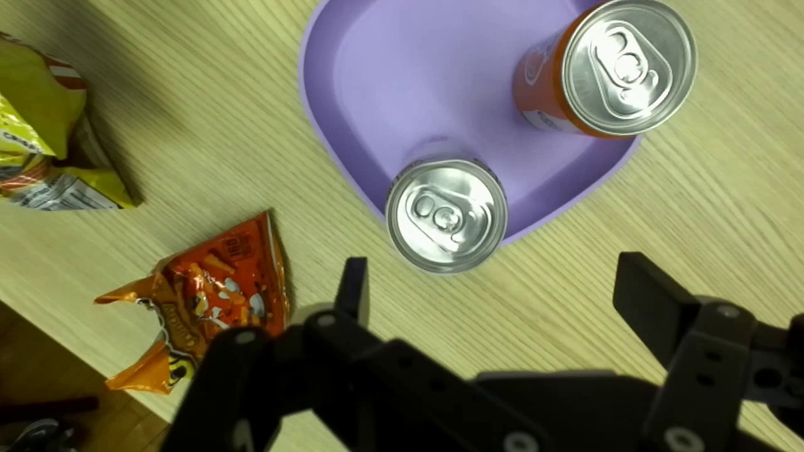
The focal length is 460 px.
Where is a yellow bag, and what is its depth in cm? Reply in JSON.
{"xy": [57, 173], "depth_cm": 28.2}
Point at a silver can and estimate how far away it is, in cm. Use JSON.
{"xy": [445, 204], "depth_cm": 18.9}
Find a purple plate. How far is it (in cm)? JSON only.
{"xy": [409, 61], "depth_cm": 29.3}
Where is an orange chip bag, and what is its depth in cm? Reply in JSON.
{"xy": [213, 289], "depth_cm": 29.2}
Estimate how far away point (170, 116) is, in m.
0.31
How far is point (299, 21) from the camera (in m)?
0.29
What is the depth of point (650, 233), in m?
0.31
